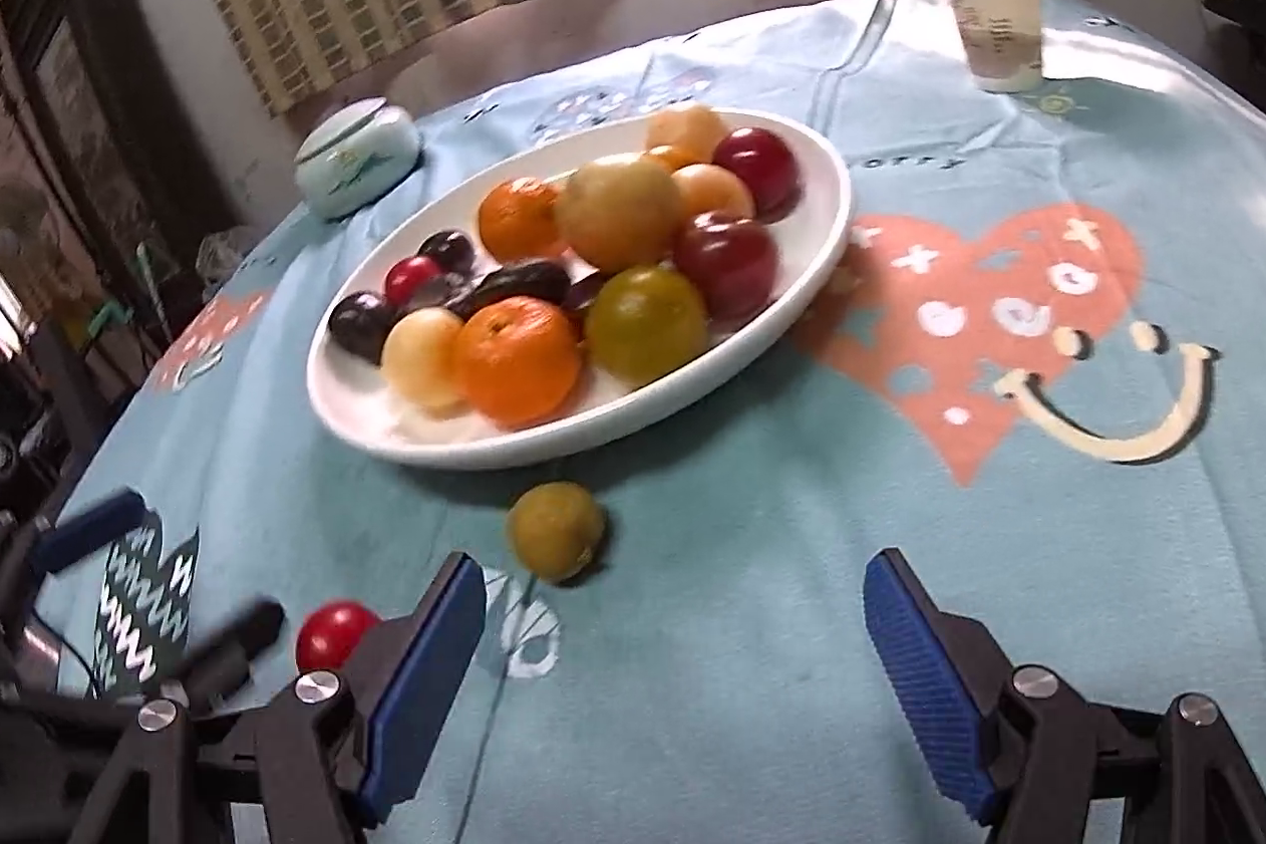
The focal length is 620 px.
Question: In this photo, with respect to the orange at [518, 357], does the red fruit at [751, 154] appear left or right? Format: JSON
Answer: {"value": "right"}

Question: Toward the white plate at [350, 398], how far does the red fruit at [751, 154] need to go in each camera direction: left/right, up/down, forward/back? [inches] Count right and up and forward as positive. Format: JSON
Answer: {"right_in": -7, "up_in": -4, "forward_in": -1}

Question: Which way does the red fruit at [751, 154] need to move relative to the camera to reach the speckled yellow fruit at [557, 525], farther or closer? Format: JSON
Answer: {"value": "closer"}

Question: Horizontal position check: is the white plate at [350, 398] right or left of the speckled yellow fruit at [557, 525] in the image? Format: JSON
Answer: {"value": "left"}

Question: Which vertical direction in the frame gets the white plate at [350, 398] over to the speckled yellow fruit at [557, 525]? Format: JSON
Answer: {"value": "down"}

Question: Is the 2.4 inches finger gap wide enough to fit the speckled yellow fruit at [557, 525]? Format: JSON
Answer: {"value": true}

